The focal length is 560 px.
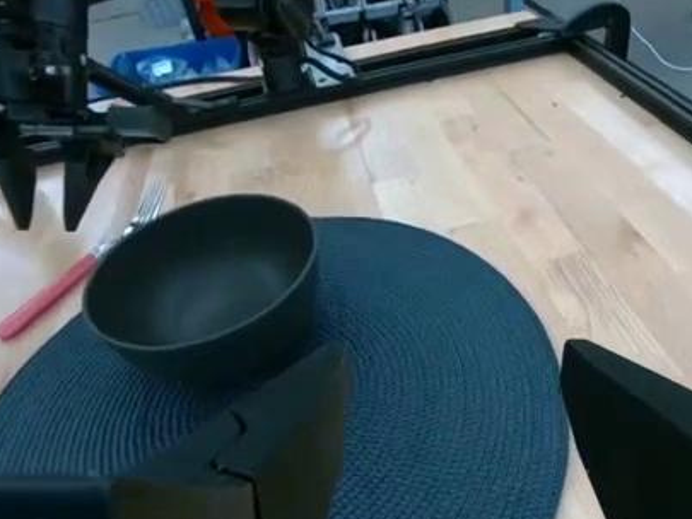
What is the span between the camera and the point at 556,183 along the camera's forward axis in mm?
487

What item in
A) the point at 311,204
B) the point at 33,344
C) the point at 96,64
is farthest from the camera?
the point at 96,64

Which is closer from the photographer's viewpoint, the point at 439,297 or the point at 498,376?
the point at 498,376

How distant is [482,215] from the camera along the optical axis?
46.9cm

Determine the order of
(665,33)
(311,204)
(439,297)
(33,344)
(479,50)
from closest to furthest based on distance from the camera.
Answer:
(439,297)
(33,344)
(311,204)
(479,50)
(665,33)

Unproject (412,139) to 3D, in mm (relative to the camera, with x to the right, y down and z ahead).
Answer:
(74, -130, 598)

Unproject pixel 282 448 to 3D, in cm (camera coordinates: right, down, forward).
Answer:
(-0.7, 2.2, 6.5)

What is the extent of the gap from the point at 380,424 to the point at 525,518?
97 mm

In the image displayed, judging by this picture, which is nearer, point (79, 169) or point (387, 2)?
point (79, 169)

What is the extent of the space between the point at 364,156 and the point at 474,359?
0.988 feet

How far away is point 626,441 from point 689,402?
0.011 metres

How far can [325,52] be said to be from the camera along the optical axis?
0.747 m

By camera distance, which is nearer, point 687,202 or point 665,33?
point 687,202

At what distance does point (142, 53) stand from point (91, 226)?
2.174 metres

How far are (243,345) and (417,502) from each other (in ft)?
0.427

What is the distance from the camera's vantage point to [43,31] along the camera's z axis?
1.456 feet

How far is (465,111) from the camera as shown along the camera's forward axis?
2.051 feet

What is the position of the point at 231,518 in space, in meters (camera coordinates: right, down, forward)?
(-0.011, 0.024, 0.053)

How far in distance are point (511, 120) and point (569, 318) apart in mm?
300

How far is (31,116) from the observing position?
1.448ft

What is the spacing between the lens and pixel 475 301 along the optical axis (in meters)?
0.388

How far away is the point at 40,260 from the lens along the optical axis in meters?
0.548

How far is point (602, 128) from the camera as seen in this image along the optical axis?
54.5 cm
